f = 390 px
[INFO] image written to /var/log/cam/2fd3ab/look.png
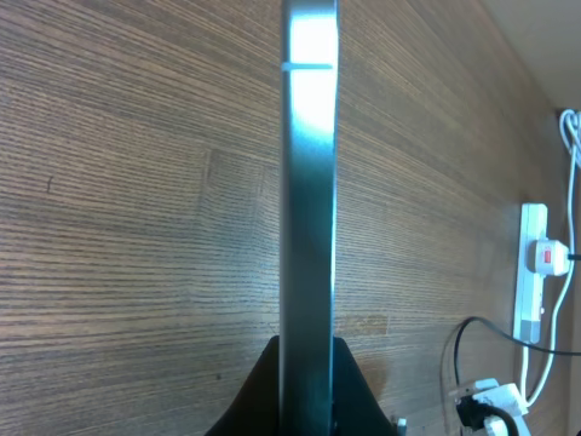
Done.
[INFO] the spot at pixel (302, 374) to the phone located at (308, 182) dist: 0.030 m
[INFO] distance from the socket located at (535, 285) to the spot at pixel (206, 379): 0.527 m
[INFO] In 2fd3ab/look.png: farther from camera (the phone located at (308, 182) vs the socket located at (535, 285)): The socket
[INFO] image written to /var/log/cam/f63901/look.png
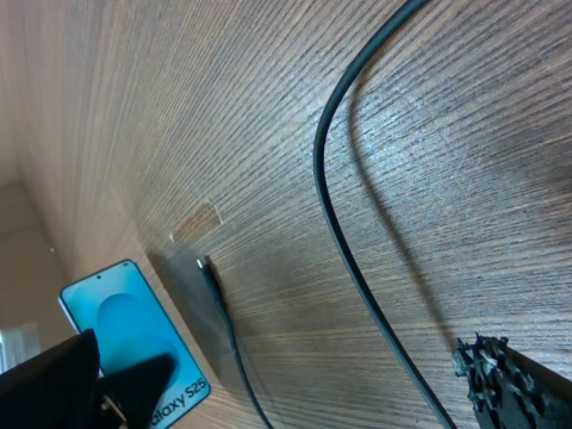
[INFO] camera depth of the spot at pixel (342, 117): 0.138 m
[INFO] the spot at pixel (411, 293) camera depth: 0.144 m
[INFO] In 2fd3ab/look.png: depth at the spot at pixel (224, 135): 0.216 m
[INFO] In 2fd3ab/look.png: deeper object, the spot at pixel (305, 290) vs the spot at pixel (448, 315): The spot at pixel (448, 315)
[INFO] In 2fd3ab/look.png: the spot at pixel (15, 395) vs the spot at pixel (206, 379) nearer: The spot at pixel (15, 395)
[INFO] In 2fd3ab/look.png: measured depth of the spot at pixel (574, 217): 0.828 m
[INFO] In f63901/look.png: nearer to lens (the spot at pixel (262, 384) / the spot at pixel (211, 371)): The spot at pixel (262, 384)
